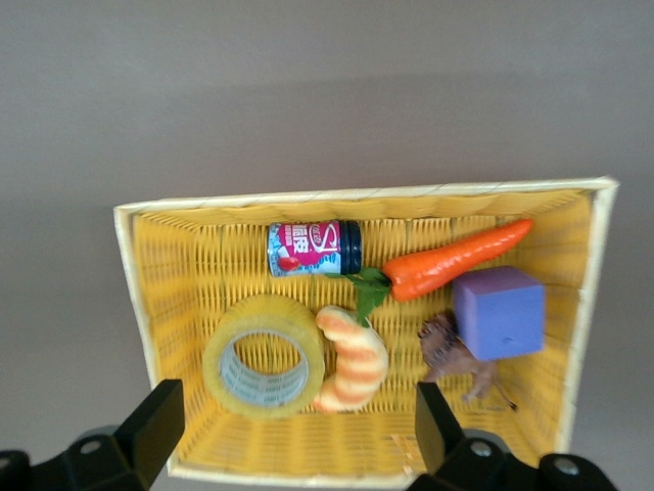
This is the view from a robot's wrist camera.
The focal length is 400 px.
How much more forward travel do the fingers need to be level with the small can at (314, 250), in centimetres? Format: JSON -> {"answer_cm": 17.1}
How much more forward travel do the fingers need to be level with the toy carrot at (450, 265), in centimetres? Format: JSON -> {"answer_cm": 19.0}
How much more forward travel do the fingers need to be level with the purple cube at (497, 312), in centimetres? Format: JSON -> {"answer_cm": 17.0}
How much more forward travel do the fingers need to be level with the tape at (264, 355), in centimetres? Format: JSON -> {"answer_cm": 24.4}
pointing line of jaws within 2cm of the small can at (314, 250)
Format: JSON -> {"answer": false}
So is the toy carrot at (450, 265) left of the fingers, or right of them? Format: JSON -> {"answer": "right"}
